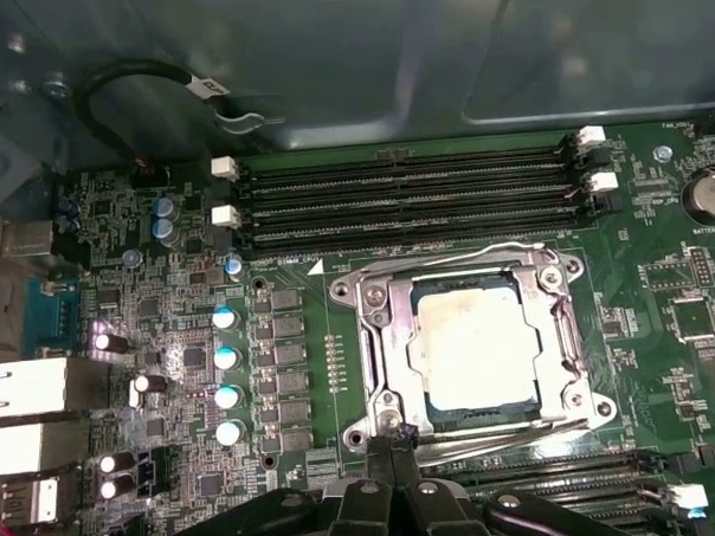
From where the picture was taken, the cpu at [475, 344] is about 17.5 centimeters away.
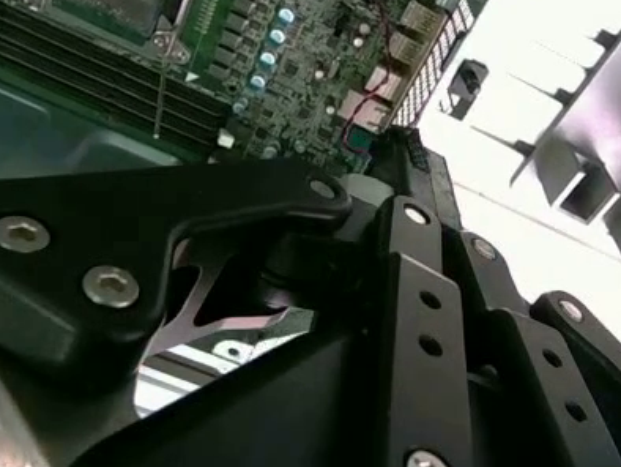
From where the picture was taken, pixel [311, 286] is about 11.3 centimeters away.
